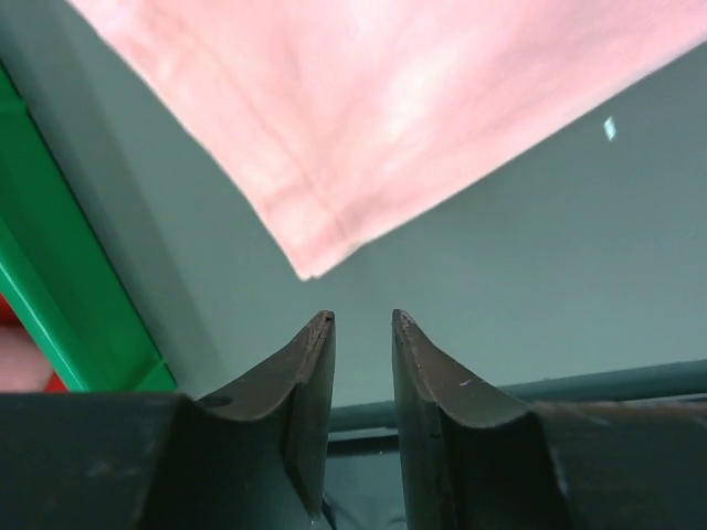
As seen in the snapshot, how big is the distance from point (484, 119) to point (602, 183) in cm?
5.5

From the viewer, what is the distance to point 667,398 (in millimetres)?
211

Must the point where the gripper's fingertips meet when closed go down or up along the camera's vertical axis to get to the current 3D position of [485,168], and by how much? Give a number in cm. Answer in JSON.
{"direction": "up", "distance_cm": 5.8}

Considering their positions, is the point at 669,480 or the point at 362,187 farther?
the point at 362,187

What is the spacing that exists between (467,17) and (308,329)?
0.120 m

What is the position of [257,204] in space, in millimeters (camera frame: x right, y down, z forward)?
(-47, -28, 200)

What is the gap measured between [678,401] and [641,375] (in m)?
0.023

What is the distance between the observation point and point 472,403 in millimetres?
74

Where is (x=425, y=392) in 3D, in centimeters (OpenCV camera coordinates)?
(1.2, 2.4, 8.0)

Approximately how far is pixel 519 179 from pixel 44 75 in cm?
21.7

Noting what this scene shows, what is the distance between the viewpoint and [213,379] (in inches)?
10.65

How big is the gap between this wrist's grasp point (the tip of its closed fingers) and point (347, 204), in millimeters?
63

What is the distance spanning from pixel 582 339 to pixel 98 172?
25.2 cm

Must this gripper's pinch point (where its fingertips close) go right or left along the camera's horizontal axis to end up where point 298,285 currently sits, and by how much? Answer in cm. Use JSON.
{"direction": "left", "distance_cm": 3.2}

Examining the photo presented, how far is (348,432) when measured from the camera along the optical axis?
0.890 feet

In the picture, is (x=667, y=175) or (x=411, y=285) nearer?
(x=667, y=175)

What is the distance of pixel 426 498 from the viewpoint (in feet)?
0.221

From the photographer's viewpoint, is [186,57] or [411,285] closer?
[186,57]

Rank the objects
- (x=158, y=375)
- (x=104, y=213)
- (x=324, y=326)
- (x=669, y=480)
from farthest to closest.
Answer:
(x=158, y=375) → (x=104, y=213) → (x=324, y=326) → (x=669, y=480)

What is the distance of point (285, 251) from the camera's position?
0.681 feet

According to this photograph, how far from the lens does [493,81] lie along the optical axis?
156 mm

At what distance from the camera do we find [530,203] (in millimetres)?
179

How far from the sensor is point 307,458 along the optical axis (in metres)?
0.080

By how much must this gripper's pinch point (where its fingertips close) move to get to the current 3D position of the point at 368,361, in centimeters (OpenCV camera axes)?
(0.4, 3.4, 8.9)

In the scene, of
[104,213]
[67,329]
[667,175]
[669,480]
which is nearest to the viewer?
[669,480]

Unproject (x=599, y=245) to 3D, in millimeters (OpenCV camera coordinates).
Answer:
(102, -9, 182)

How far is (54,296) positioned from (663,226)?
26.8cm
